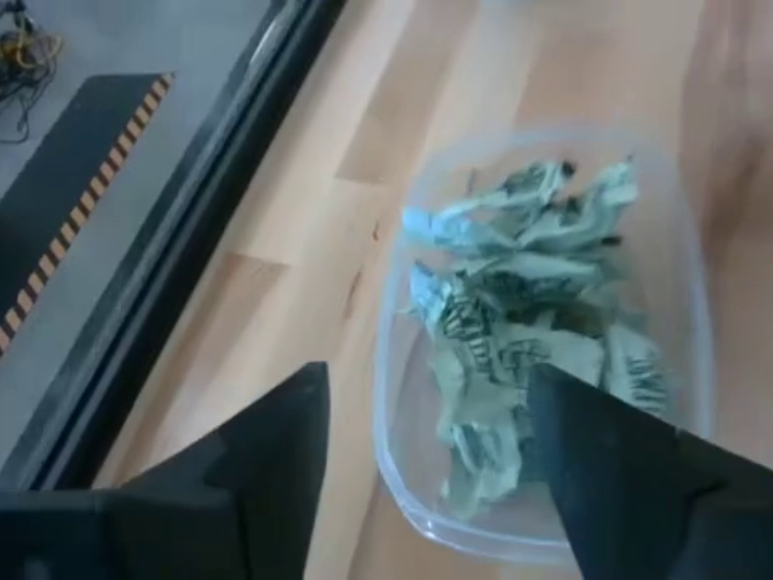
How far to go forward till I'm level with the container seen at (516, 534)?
4.4 cm.

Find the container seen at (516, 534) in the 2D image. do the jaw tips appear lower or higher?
Higher.

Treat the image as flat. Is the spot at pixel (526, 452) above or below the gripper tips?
Below.

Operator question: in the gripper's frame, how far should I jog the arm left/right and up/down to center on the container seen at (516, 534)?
Right 3.6 cm, down 8.3 cm.

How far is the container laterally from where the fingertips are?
Right 3.6 cm.

